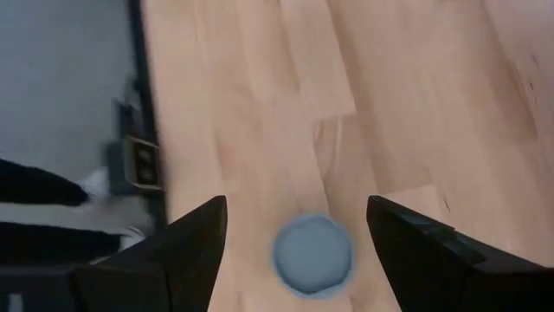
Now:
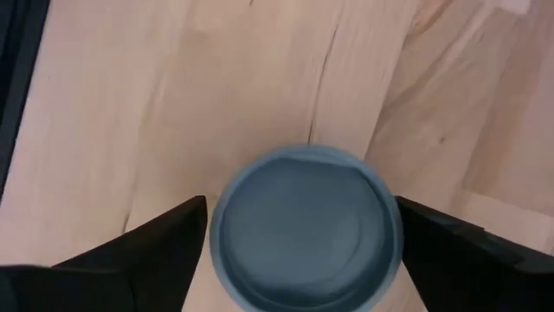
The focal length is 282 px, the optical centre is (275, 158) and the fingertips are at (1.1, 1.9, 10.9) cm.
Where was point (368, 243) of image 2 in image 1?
[342, 254]
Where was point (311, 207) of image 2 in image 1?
[312, 240]
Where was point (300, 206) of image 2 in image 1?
[308, 242]
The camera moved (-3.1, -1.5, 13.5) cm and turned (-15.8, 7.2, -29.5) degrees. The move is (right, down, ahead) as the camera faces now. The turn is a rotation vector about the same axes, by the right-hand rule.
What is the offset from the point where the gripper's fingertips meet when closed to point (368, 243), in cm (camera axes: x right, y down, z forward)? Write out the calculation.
Match in image 1: (342, 254)
Lens distortion: small
Without the rotation = (342, 254) rotated by (15.8, -7.2, 29.5) degrees = (271, 185)
Shift in x = 271 - 368 = -97 px
Pixels from centre = 271 - 275 = -4 px
Depth = (focal length * move right - pixels from centre * move ahead) / shift = (282 * (-3.1) - (-4) * 13.5) / (-97) = (-874.2 - (-54)) / (-97) = -820.2 / (-97) = 8.5 cm
Right of the camera = (x - centre x) * depth / focal length = (368 - 275) * 8.5 / 282 = 2.8 cm
Down from the camera = (y - centre y) * depth / focal length = (243 - 158) * 8.5 / 282 = 2.6 cm
From the fingertips = (right, down, depth) - fingertips = (2.8, 2.6, 8.5) - (1.1, 1.9, 10.9) = (1.7, 0.7, -2.4) cm
If I closed now, would that point be between the fingertips? maybe
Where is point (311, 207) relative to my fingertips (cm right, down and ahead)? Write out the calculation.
Match in image 1: (312, 240)
Lens distortion: small
Without the rotation = (312, 240) rotated by (15.8, -7.2, 29.5) degrees = (253, 162)
Shift in x = 253 - 311 = -58 px
Pixels from centre = 253 - 275 = -22 px
Depth = (focal length * move right - pixels from centre * move ahead) / shift = (282 * (-3.1) - (-22) * 13.5) / (-58) = (-874.2 - (-297)) / (-58) = -577.2 / (-58) = 10.0 cm
Right of the camera = (x - centre x) * depth / focal length = (311 - 275) * 10.0 / 282 = 1.3 cm
Down from the camera = (y - centre y) * depth / focal length = (207 - 158) * 10.0 / 282 = 1.7 cm
From the fingertips = (right, down, depth) - fingertips = (1.3, 1.7, 10.0) - (1.1, 1.9, 10.9) = (0.2, -0.2, -0.9) cm
If I closed now, would that point be between the fingertips? yes
